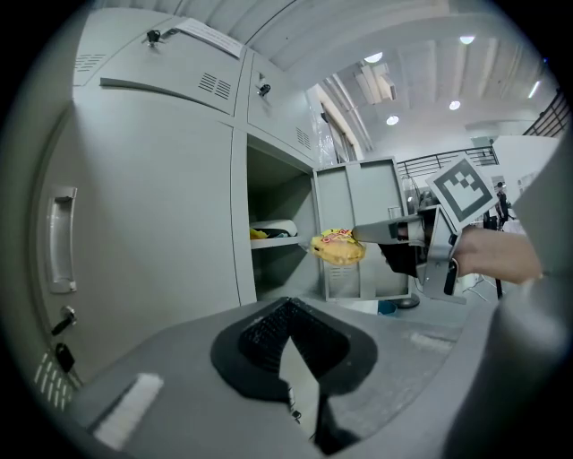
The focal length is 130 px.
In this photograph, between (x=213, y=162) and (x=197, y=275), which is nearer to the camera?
(x=197, y=275)

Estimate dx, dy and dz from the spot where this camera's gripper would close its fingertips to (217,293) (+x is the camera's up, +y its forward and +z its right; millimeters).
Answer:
(-32, 53, -105)

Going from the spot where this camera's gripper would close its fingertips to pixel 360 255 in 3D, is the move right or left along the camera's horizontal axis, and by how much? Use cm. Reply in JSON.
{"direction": "right", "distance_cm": 10.6}

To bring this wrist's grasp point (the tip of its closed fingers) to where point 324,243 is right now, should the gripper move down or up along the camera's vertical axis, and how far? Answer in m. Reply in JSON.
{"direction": "up", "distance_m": 0.035}

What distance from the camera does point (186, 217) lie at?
0.146 m

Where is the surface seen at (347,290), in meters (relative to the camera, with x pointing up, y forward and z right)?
(-0.176, 0.367, 0.179)

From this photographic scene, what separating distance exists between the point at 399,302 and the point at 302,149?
5.709ft

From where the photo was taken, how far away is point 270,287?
1.849ft

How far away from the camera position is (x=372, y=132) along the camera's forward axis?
13.527 ft

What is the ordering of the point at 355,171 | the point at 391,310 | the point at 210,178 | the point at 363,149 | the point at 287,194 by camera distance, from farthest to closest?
1. the point at 363,149
2. the point at 391,310
3. the point at 287,194
4. the point at 355,171
5. the point at 210,178

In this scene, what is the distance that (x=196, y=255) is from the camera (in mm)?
151

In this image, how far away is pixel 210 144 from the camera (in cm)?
17.3

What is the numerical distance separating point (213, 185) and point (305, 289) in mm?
457

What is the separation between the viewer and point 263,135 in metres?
0.260

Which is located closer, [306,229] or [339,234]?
[339,234]

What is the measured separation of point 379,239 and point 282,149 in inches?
11.34

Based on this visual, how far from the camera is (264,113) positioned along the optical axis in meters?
0.269

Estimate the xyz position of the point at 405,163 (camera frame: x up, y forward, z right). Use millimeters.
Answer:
(2373, 3557, 4097)

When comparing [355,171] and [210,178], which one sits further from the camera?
[355,171]

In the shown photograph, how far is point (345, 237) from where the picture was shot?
0.207m

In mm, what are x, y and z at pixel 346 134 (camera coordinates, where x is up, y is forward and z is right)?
(3436, 4000, 2065)

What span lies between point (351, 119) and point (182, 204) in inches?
213.51

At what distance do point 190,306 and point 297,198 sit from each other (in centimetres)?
46.2

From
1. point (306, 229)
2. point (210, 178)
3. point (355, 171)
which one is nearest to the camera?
point (210, 178)

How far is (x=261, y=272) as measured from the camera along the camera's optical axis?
0.682 m

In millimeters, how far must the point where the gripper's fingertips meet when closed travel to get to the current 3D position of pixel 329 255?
99

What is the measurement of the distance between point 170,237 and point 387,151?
6.230 meters
